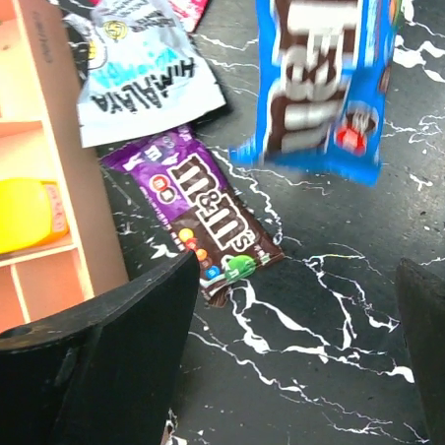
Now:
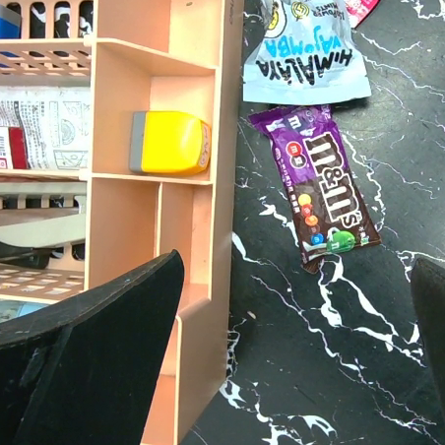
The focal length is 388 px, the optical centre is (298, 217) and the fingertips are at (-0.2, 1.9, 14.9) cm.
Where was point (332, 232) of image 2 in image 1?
[226, 260]
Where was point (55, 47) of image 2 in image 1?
out of view
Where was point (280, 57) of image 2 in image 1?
[115, 86]
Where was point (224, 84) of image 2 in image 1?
[59, 132]
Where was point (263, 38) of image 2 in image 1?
[88, 71]
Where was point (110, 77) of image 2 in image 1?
out of view
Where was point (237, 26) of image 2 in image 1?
[64, 61]
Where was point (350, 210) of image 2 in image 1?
[240, 231]
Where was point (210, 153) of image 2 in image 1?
[64, 213]
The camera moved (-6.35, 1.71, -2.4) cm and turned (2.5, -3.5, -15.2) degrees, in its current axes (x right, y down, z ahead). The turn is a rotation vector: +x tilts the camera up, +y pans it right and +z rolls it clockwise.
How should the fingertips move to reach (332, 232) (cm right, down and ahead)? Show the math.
Match in image 1: (226, 260)
Lens distortion: small
Without the rotation = (226, 260) rotated by (-2.5, 3.5, 15.2) degrees = (239, 259)
Shift in x = 239 - 332 = -93 px
Pixels from centre = 239 - 298 = -59 px
Depth = (focal length * move right - pixels from centre * move ahead) / shift = (388 * (-6.35) - (-59) * (-2.4)) / (-93) = (-2463.8 - 141.6) / (-93) = -2605.4 / (-93) = 28.0 cm
Right of the camera = (x - centre x) * depth / focal length = (332 - 298) * 28.0 / 388 = 2.5 cm
Down from the camera = (y - centre y) * depth / focal length = (232 - 217) * 28.0 / 388 = 1.1 cm
From the fingertips = (right, down, depth) - fingertips = (2.5, 1.1, 28.0) - (-0.2, 1.9, 14.9) = (2.7, -0.8, 13.1) cm
Would closing now pinch that exact spot? no
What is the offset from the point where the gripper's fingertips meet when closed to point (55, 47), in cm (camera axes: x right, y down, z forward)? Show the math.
Match in image 1: out of view, so can't triangulate
Depth: about 24.0 cm
Right of the camera: about -15.3 cm
Down from the camera: about -10.7 cm
From the fingertips = (right, down, depth) - fingertips = (-15.3, -10.7, 24.0) - (-0.2, 1.9, 14.9) = (-15.1, -12.6, 9.1) cm
Would closing now pinch that exact spot? no
